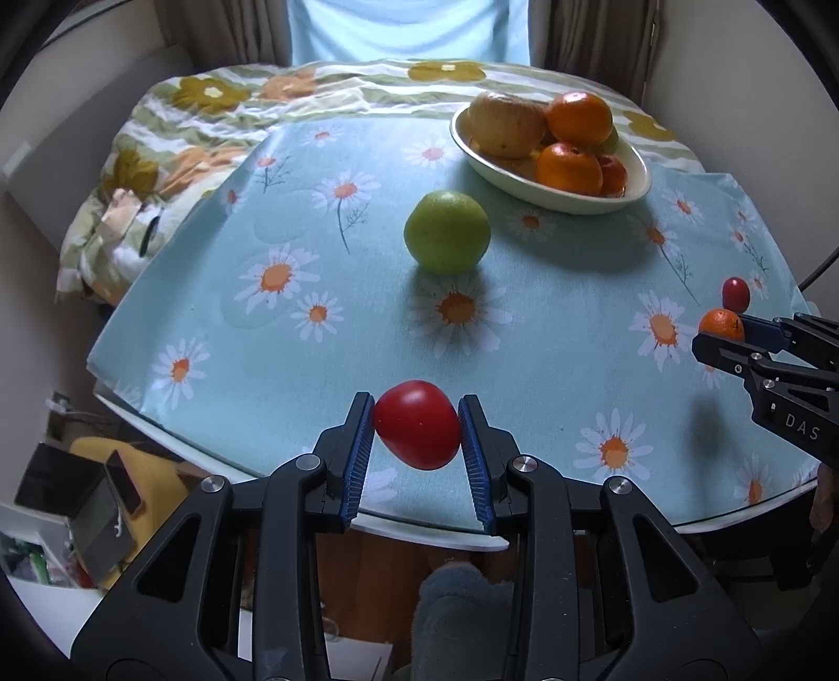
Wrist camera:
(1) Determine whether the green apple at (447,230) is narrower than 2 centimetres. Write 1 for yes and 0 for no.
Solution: 0
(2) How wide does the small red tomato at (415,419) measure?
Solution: 2.7 centimetres
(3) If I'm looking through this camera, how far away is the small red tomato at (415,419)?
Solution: 10.6 centimetres
